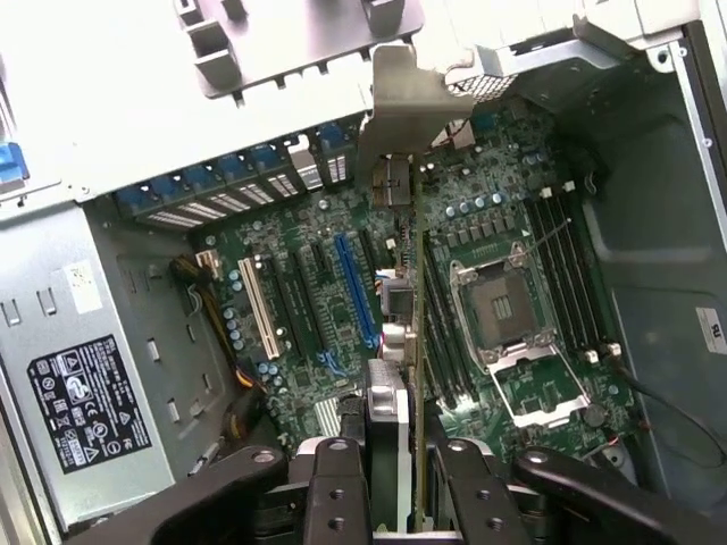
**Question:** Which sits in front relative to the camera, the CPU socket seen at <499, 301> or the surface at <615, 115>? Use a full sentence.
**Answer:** Of the CPU socket seen at <499, 301> and the surface at <615, 115>, the shallower in depth is the surface at <615, 115>.

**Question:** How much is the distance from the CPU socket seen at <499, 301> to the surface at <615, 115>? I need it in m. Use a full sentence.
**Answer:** The 3D distance between the CPU socket seen at <499, 301> and the surface at <615, 115> comes to 0.16 m.

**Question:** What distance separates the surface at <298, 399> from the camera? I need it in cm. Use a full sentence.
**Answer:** The distance between the lens and the surface at <298, 399> is 38 cm.

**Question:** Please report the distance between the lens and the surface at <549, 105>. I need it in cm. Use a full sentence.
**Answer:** The distance from the camera to the surface at <549, 105> is 32 cm.

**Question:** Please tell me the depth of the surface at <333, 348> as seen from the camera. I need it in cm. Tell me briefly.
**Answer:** The surface at <333, 348> sits 38 cm from the camera.

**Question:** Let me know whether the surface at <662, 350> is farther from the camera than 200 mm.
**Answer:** Yes

